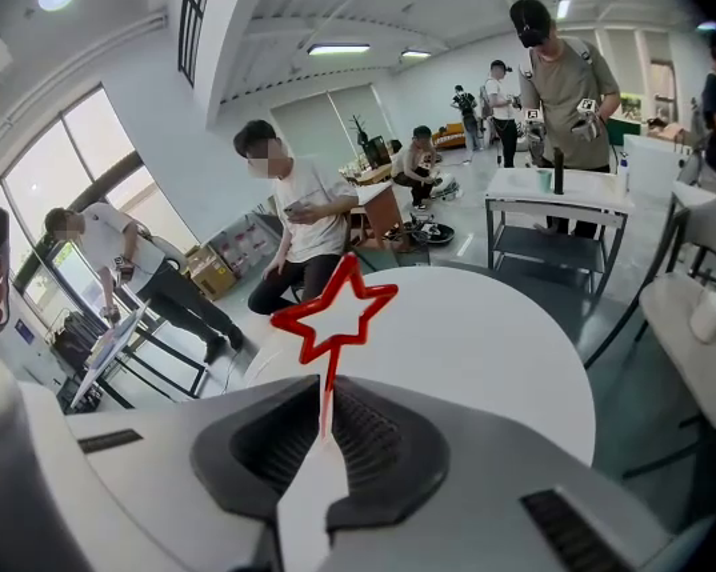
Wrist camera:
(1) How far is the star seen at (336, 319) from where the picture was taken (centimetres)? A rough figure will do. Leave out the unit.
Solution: 39
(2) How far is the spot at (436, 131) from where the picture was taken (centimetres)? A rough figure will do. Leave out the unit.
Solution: 483
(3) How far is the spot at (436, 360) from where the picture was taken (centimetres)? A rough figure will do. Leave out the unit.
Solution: 28
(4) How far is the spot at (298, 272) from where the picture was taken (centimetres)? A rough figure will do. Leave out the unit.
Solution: 110
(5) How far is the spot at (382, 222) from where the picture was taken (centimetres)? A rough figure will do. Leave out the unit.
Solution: 172
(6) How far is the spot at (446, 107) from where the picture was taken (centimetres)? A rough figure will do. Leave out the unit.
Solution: 405
